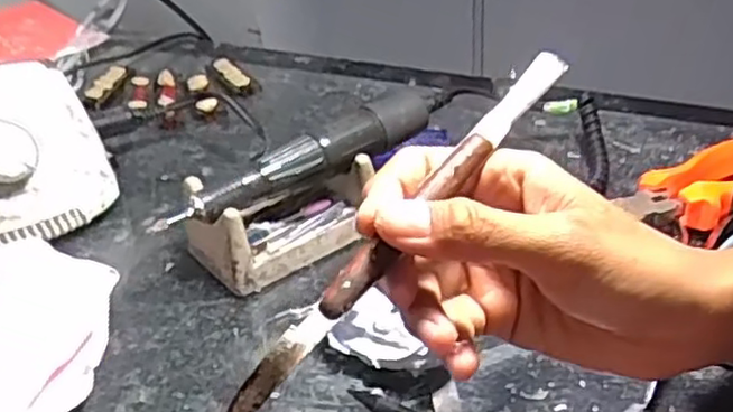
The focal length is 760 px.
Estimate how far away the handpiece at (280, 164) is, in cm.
41.1
